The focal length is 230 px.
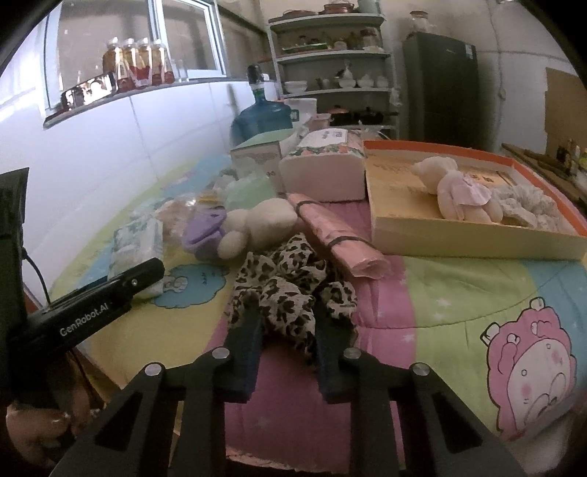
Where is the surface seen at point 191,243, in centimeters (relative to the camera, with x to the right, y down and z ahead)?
(-7.2, -0.6, 15.8)

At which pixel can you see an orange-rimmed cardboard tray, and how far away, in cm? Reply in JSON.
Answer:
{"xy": [459, 242], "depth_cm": 13.3}

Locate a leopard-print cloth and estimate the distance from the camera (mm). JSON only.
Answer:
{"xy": [290, 286], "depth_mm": 112}

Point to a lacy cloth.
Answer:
[528,202]

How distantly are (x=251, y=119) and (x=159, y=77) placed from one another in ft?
1.66

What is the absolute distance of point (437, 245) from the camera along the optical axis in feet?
0.46

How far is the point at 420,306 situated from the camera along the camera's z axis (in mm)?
119

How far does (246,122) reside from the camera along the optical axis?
2.945ft

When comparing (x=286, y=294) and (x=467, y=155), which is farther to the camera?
(x=467, y=155)

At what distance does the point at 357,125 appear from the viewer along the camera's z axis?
168.3 centimetres

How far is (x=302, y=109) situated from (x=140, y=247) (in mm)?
1309

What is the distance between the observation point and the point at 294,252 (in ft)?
0.44

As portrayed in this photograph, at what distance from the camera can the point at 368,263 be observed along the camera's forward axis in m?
0.13

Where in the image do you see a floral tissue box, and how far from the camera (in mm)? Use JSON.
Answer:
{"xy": [323, 173], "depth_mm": 210}

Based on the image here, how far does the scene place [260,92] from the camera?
33.28 inches

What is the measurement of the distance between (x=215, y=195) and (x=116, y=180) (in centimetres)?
34.1

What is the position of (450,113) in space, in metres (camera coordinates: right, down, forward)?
(1.271, -1.081, 1.190)

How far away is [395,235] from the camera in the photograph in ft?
0.48

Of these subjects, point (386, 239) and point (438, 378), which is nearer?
point (438, 378)

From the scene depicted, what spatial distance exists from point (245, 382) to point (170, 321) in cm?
11.1

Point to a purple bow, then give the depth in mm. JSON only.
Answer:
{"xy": [205, 231], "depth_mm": 162}

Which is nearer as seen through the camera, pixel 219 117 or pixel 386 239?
pixel 386 239
